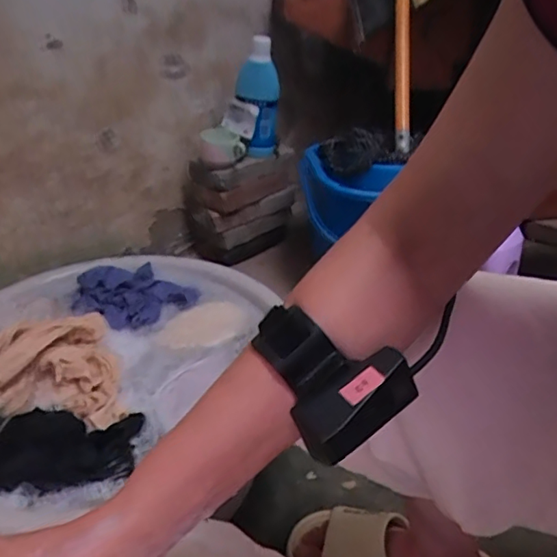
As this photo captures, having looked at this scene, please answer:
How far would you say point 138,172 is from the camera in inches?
48.18

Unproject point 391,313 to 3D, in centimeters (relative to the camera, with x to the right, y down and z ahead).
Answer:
(6.7, 2.1, 32.6)

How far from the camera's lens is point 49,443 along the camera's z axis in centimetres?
56.7

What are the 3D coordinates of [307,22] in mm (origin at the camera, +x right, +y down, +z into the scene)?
(66, -584, 1249)

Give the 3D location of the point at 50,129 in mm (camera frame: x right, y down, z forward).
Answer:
(-423, -276, 1016)

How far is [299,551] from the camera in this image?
0.69m

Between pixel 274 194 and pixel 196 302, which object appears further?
pixel 274 194

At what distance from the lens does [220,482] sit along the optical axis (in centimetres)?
30.0

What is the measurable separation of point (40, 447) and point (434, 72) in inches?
43.46

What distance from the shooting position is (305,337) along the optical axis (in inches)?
12.27

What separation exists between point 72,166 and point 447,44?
86.2 centimetres

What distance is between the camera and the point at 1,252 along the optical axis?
1031 millimetres

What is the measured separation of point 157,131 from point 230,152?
0.776 feet

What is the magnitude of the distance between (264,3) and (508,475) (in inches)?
55.30

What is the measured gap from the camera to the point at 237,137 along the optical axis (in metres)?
1.19

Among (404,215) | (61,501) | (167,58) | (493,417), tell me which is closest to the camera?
(404,215)

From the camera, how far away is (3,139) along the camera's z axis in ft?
3.02

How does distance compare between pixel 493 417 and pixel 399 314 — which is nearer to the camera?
pixel 399 314

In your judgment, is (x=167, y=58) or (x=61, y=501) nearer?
(x=61, y=501)

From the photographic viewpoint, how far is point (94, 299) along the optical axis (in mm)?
815

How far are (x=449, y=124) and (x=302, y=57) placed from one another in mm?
1305

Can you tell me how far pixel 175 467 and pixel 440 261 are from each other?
18.8 cm

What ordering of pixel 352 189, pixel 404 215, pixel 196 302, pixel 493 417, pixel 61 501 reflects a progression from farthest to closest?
pixel 352 189, pixel 196 302, pixel 61 501, pixel 493 417, pixel 404 215
